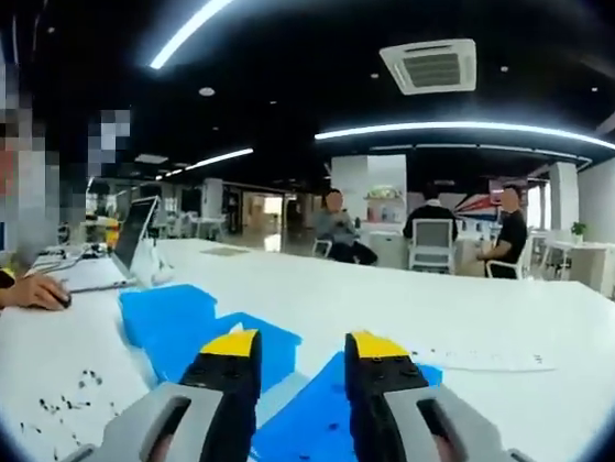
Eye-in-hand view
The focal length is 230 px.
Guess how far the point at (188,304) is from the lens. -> Maybe 410 millimeters.
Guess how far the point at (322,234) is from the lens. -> Maybe 2760 millimeters.
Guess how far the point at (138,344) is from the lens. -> Maybe 248 millimeters.
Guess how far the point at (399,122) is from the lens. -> Maybe 3245 millimeters.
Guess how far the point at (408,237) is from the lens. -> Maybe 2396 millimeters.
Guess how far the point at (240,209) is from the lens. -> Maybe 4706 millimeters.
